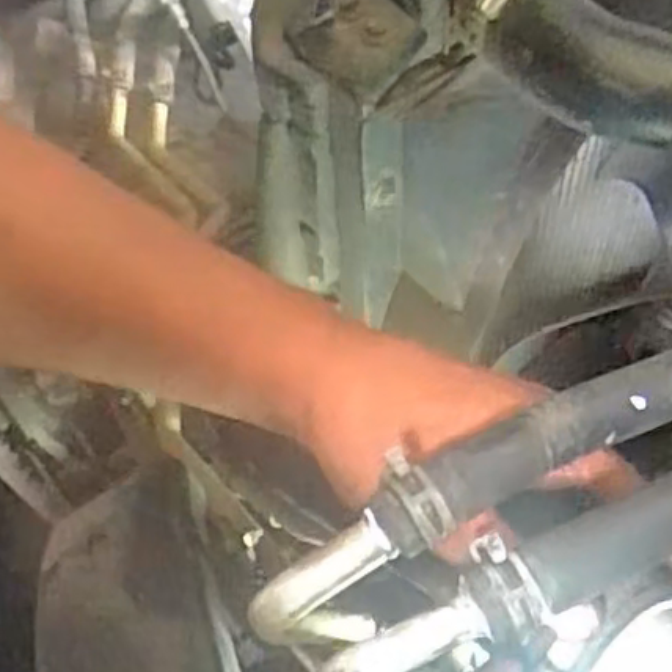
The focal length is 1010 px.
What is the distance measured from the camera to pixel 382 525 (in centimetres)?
33.0

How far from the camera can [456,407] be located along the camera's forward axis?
0.372 m

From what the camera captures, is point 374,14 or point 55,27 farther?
point 55,27

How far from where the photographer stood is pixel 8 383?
0.774m

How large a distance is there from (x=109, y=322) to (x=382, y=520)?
117mm

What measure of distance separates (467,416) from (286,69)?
0.224 meters

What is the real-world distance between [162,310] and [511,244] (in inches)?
9.58

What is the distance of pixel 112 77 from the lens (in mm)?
1049

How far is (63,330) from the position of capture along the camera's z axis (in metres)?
0.364

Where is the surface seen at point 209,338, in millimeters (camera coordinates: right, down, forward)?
(-44, 2, 368)

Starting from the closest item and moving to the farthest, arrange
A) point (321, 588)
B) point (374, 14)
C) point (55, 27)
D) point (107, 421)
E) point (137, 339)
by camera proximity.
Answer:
point (321, 588) < point (137, 339) < point (374, 14) < point (107, 421) < point (55, 27)

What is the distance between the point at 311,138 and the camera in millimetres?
548

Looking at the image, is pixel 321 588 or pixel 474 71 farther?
pixel 474 71

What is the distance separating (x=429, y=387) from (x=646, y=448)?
0.091 m

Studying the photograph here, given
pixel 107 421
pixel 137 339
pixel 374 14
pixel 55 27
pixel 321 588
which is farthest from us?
pixel 55 27

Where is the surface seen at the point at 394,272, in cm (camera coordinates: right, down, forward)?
(3.6, -3.6, 60.1)

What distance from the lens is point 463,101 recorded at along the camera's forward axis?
524 mm

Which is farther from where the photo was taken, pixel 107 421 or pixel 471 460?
pixel 107 421

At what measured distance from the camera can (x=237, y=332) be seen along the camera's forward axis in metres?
0.370

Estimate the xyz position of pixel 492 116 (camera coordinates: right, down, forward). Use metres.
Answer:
(0.078, -0.107, 0.508)

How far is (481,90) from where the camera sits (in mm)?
524

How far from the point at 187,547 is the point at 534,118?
0.264m

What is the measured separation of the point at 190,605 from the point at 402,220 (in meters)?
0.264
